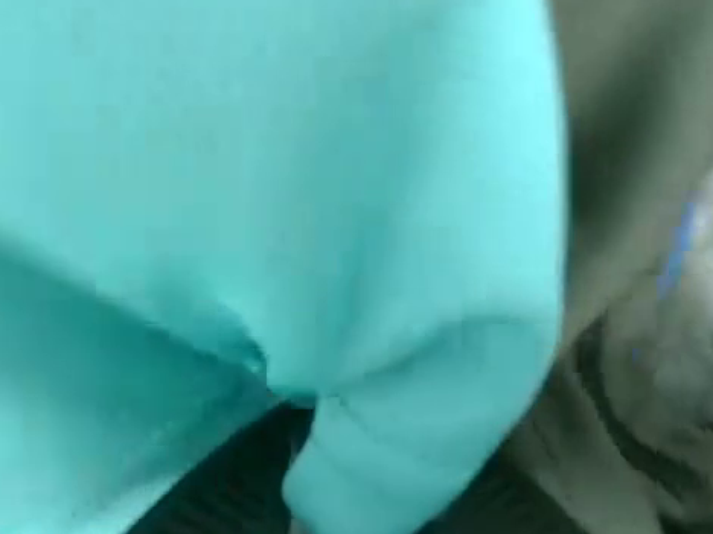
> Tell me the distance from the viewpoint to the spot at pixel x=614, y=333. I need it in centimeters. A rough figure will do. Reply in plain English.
Estimated at 14 centimetres.
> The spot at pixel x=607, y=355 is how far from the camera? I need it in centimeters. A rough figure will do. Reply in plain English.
I'd say 14 centimetres.
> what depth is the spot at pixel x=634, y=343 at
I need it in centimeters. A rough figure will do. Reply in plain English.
Roughly 14 centimetres.
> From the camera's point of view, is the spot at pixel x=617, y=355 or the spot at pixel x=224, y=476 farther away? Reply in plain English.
My answer is the spot at pixel x=617, y=355.
